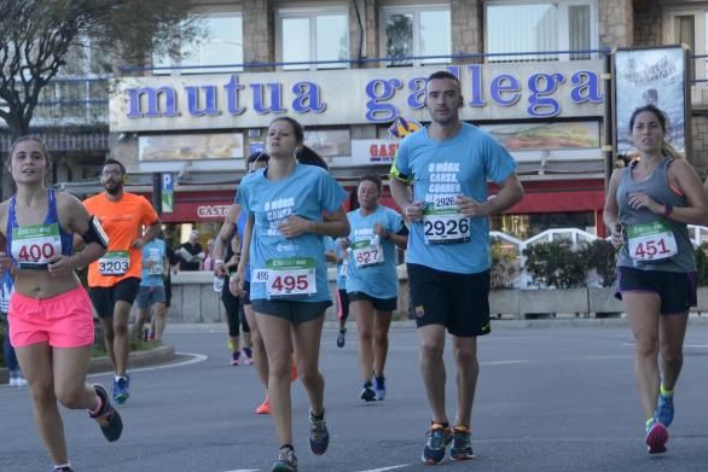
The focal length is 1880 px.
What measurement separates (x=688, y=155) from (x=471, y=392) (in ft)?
112

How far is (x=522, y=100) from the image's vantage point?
142 ft

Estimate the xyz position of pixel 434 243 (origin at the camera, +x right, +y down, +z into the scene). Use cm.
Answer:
(41, 4, 951)

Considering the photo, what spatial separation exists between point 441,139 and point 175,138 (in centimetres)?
3549

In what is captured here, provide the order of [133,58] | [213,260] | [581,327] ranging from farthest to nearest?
[133,58]
[581,327]
[213,260]

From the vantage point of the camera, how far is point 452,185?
31.1 feet

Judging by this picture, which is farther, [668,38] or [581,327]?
[668,38]

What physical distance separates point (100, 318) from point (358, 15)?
29378 mm

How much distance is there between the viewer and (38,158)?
9223mm

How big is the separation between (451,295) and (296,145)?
1.15 m

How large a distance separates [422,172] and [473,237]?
43cm

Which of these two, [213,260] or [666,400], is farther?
[213,260]

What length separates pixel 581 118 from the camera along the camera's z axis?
43356 mm

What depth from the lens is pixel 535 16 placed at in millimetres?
44284

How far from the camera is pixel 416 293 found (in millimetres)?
9473

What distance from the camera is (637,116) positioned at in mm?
10078

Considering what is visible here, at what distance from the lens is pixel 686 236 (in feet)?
32.7

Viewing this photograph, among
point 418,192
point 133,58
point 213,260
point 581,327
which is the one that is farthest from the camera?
point 133,58

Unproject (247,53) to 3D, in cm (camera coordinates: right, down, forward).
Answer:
(-255, -435, 4467)

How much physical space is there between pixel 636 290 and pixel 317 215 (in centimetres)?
171

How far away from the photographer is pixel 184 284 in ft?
120

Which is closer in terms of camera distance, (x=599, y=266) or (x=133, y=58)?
(x=599, y=266)

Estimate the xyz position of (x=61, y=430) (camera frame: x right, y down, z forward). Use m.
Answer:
(-1.44, 0.95, 9.19)
